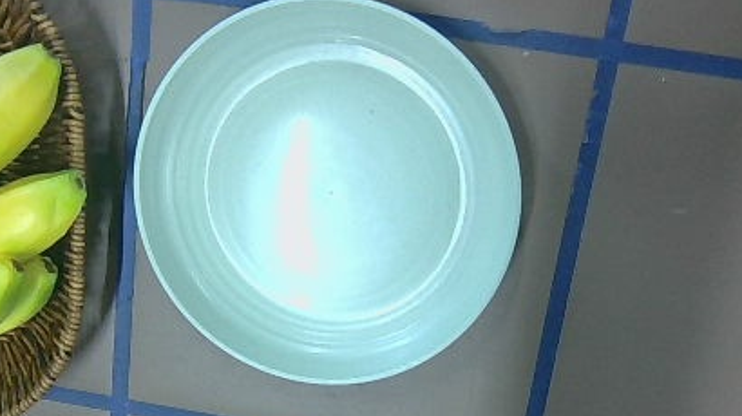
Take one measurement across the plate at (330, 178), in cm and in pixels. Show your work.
Actual size ≈ 19.6 cm
Opposite edges: (134, 188), (520, 188)
Size in pixels = 520 − 134 = 386 px
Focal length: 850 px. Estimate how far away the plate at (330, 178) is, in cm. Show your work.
Distance = focal length × actual size ÷ size in pixels = 850 × 19.6 ÷ 386 = 43.2 cm
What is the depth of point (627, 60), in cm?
41.7
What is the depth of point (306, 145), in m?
0.439
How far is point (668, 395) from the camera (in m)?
0.463
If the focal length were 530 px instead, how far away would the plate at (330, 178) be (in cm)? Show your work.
Distance = focal length × actual size ÷ size in pixels = 530 × 19.6 ÷ 386 = 26.9 cm
